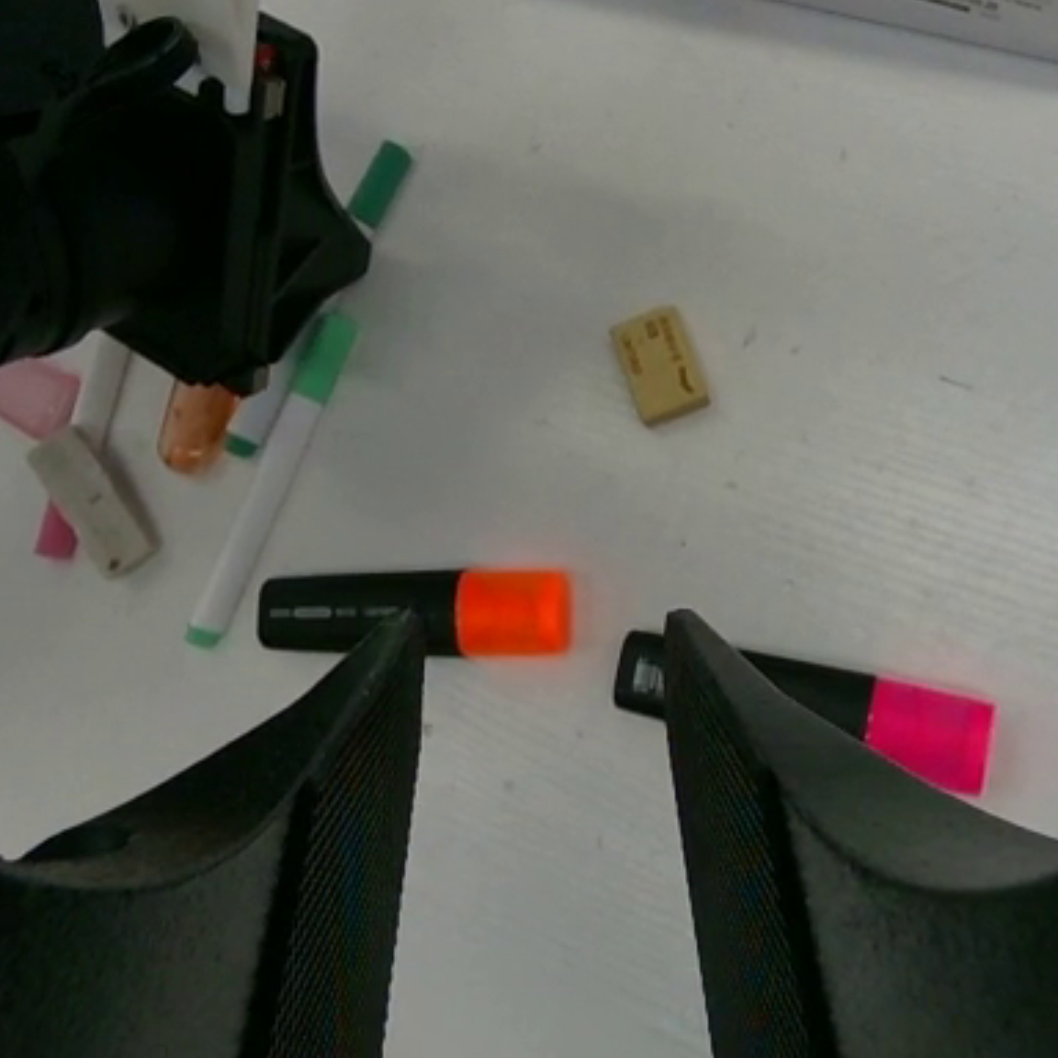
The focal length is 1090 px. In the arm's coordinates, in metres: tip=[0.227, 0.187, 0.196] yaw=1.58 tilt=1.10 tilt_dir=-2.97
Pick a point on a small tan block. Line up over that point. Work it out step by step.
Small tan block: at (662, 365)
Going straight down, the gripper lands at: (739, 656)
Gap right in the image ≈ -0.019 m
Gap up in the image ≈ 0.088 m
Image right, in the arm's axes = (cos(yaw), sin(yaw)) = (cos(1.58), sin(1.58)) = (-0.009, 1.000)
Image up, in the arm's axes = (-sin(yaw), cos(yaw)) = (-1.000, -0.009)
Move = gap right * image right + gap up * image up = -0.019 * (-0.009, 1.000) + 0.088 * (-1.000, -0.009) = (-0.088, -0.020) m
New position = tip + move = (0.227, 0.187) + (-0.088, -0.020) = (0.139, 0.167) m
Length of the move = sqrt((-0.088)^2 + (-0.020)^2) = 0.090 m
Lined up to begin with (within 0.02 m)? 0.090 >= 0.02, so no
